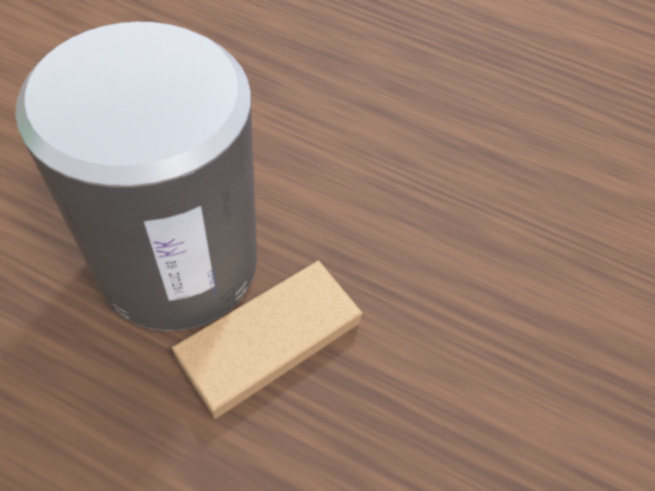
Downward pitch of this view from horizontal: 57 deg
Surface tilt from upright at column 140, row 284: 0 deg
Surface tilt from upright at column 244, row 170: 0 deg
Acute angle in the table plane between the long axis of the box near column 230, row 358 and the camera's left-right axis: 37 deg
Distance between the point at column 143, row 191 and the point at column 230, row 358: 9.4 cm
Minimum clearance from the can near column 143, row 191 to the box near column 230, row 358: 0.4 cm
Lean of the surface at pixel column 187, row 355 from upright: 90 deg
